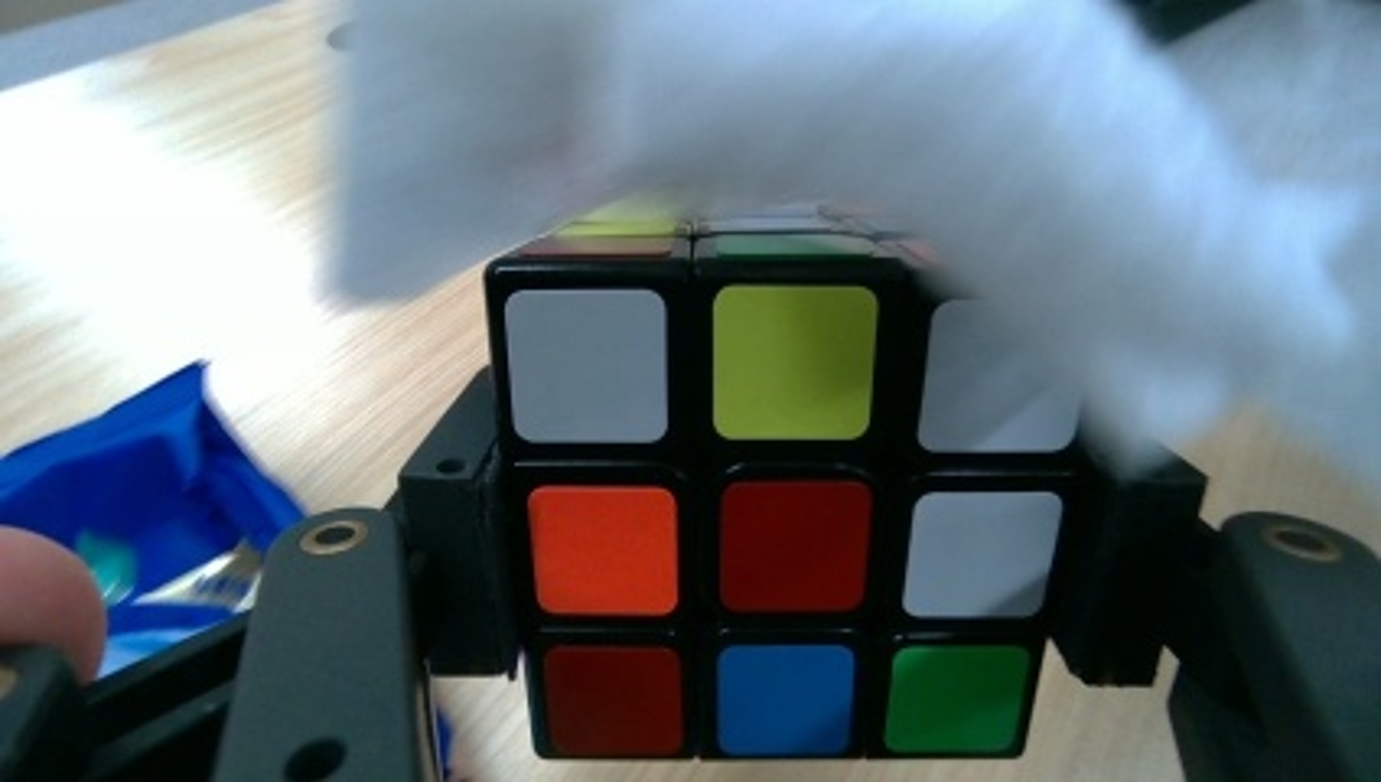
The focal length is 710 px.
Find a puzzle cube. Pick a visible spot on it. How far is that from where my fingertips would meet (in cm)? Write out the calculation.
Where the fingertips would meet: at (753, 431), depth ≈ 11.2 cm
Puzzle cube: at (786, 516), depth ≈ 7.6 cm
Ahead = object depth - fingertip depth = 7.6 - 11.2 = -3.6 cm
Right of the fingertips ≈ 0.0 cm
Down from the fingertips ≈ 0.7 cm
Distance = √(ahead² + right² + down²) = √((-3.6)² + 0.0² + 0.7²) = 3.7 cm
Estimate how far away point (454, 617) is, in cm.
7.4
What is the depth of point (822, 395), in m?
0.072
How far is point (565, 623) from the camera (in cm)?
8.0
